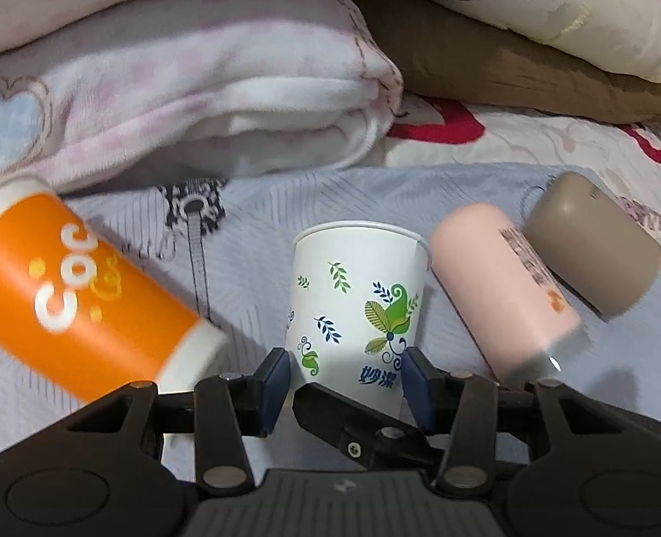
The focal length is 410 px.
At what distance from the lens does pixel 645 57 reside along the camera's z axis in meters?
0.412

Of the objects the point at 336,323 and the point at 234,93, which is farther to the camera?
the point at 234,93

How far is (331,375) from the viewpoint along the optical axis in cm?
15.2

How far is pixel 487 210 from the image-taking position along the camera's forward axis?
23.7 cm

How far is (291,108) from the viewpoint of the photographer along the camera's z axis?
237 mm

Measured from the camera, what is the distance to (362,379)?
151mm

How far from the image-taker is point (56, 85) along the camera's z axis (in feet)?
0.590

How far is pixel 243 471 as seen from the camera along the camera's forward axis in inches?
2.51

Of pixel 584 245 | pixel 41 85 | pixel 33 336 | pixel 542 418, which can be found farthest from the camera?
pixel 584 245

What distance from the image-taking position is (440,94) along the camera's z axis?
1.371ft

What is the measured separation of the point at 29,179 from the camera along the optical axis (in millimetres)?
164

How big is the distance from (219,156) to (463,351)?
0.203m

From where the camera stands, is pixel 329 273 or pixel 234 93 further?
pixel 234 93

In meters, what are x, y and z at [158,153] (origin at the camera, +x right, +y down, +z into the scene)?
(-0.109, -0.072, 0.236)

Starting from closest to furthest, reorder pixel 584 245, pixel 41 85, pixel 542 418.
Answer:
pixel 542 418, pixel 41 85, pixel 584 245

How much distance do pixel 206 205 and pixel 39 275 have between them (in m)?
0.126

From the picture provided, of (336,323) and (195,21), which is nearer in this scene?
(336,323)

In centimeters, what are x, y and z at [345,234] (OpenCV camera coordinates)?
(0.6, -1.4, 16.4)

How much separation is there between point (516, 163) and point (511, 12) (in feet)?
0.542

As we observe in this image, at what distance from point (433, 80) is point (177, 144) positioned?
28.2 centimetres

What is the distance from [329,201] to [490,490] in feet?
0.791

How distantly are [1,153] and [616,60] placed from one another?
0.691 m

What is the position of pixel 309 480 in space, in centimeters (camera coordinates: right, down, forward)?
(-0.4, 3.5, 6.1)
